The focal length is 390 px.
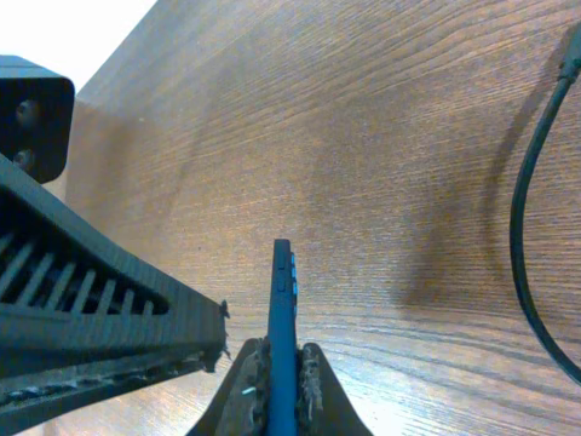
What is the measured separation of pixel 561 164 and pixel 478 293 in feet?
0.22

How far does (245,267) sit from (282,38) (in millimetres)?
187

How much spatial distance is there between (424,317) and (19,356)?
0.18 meters

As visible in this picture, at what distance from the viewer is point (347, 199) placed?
247mm

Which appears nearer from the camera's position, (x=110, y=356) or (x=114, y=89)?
(x=110, y=356)

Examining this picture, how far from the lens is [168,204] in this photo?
1.434ft

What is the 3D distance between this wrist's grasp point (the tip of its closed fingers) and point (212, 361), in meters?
0.02

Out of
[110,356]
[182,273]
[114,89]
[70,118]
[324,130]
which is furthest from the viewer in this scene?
[114,89]

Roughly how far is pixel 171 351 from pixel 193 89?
1.267ft

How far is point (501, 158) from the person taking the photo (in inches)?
7.11

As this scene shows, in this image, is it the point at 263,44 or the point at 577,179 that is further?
the point at 263,44

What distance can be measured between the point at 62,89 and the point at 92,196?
0.57 m

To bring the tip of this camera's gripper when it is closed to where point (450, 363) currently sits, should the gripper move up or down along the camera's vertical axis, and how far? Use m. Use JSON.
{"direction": "down", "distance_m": 0.035}

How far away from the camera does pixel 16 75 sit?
13.0 centimetres

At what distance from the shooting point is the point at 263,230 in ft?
1.01

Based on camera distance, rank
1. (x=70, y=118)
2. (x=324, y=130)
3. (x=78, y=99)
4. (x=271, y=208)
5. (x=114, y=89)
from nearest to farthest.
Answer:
(x=70, y=118), (x=324, y=130), (x=271, y=208), (x=114, y=89), (x=78, y=99)

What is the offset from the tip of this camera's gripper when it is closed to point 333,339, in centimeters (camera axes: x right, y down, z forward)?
(2.7, 4.1, 14.8)

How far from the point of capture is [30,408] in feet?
0.24

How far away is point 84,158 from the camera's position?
72.7cm

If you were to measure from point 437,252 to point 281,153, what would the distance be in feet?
0.48

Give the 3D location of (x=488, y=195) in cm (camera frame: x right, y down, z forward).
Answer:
(9.3, -1.0, 18.3)

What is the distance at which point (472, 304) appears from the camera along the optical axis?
183 millimetres

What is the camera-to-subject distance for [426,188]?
20.8 cm

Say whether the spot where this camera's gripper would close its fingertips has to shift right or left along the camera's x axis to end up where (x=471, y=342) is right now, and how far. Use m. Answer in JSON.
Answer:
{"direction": "right", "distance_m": 0.084}

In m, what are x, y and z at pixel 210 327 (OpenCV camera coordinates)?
(-0.020, 0.027, 0.096)

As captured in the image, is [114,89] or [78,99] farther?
[78,99]

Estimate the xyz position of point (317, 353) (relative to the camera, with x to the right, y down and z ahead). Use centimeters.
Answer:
(0.6, 2.9, 8.5)
